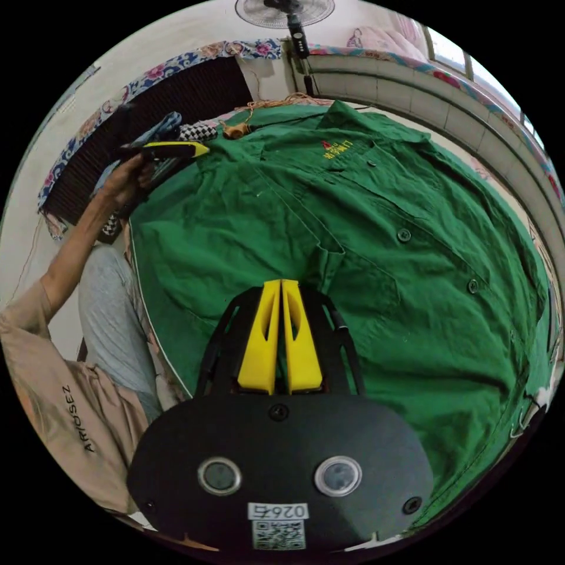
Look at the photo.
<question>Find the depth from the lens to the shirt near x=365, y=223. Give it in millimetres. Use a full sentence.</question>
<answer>Relative to the camera, the shirt near x=365, y=223 sits at a depth of 196 mm.</answer>
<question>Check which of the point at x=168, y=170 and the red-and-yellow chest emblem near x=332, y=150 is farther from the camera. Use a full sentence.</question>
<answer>Between the red-and-yellow chest emblem near x=332, y=150 and the point at x=168, y=170, the one that lies farther from the camera is the point at x=168, y=170.</answer>
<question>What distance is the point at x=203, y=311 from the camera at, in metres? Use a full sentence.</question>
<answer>The z-distance from the camera to the point at x=203, y=311 is 0.202 m.</answer>
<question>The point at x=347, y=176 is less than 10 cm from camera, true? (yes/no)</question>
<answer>No.</answer>
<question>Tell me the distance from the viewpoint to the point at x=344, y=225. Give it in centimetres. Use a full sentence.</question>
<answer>Looking through the camera, the point at x=344, y=225 is about 20.0 cm away.</answer>
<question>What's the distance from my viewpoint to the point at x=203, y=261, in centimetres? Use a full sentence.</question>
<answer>The z-distance from the camera to the point at x=203, y=261 is 21.6 cm.</answer>
